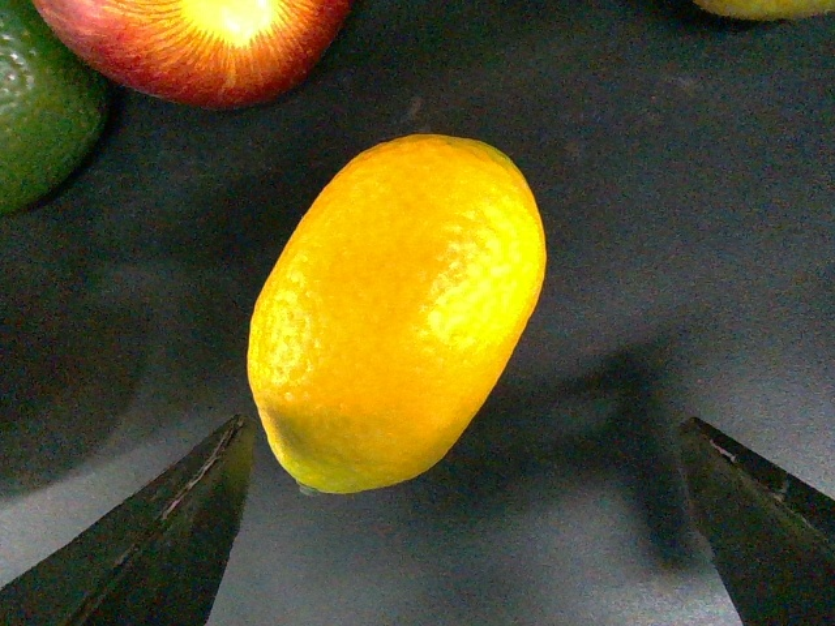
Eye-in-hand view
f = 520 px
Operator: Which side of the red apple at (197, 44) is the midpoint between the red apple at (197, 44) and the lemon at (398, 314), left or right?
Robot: right
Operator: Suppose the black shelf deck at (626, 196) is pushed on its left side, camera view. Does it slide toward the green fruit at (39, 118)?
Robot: no
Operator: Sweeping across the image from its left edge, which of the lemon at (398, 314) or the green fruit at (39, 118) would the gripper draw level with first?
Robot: the green fruit
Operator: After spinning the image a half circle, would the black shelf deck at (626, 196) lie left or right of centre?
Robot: left
